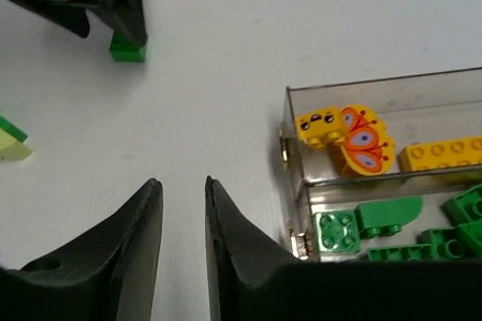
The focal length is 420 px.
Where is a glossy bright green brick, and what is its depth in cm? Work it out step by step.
Pixel: (335, 227)
Endpoints: (334, 211), (339, 253)
Span in pixels = √((339 − 334)² + (253 − 211)²) = 42 px
Real span ≈ 3.2 cm
Distance from the camera = focal length × real span / span in pixels = 420 × 3.2 / 42 = 32.0 cm
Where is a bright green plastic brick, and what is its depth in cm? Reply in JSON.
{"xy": [481, 203], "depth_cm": 32.1}
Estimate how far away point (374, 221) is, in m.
0.313
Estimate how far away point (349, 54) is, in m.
0.407
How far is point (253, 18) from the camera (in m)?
0.435
